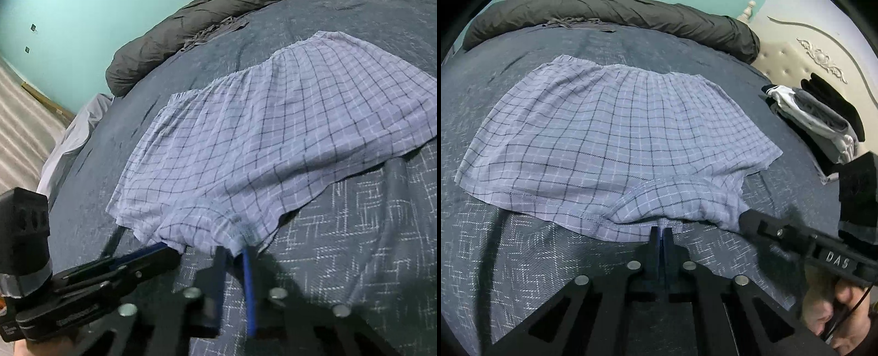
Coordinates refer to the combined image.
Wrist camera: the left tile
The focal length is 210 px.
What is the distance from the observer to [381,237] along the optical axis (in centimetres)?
8.3

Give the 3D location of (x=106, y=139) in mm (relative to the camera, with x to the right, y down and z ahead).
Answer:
(-415, -150, 683)

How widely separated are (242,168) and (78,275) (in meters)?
0.174

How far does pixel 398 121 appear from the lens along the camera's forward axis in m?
0.102

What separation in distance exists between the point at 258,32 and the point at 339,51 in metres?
0.304

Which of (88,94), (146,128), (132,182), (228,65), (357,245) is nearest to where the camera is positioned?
(357,245)

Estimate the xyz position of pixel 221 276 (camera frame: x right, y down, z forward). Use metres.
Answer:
(0.001, 0.046, 0.090)

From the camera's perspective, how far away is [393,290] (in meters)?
0.063

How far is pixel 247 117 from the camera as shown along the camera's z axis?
21.0 centimetres

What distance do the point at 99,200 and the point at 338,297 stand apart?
44.7cm

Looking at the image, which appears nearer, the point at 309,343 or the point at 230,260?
the point at 309,343

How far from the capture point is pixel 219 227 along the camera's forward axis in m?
0.137

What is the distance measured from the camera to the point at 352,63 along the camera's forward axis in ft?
0.549

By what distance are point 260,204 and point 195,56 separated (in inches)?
24.33

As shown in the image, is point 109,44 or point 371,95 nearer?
point 371,95

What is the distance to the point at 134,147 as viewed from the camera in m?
0.394

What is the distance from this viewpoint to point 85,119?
1221 mm
